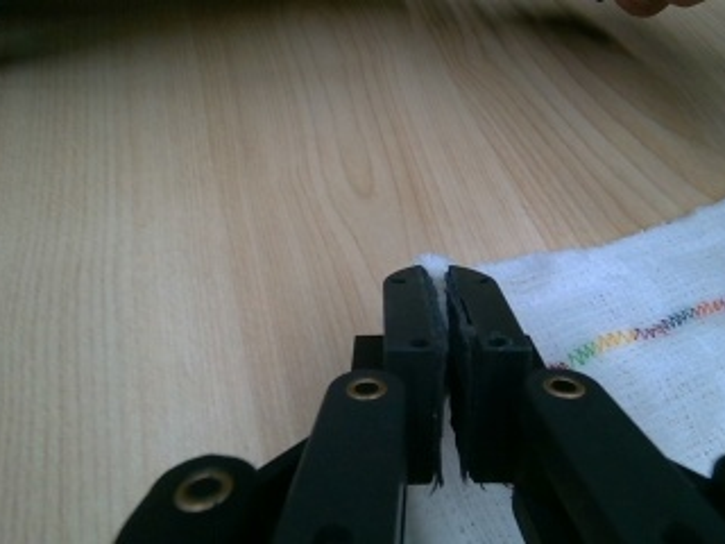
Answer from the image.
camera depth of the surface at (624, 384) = 11 cm.
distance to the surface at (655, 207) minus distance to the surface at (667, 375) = 4 cm.
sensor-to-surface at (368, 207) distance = 15 cm.
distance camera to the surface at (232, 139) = 16 cm.
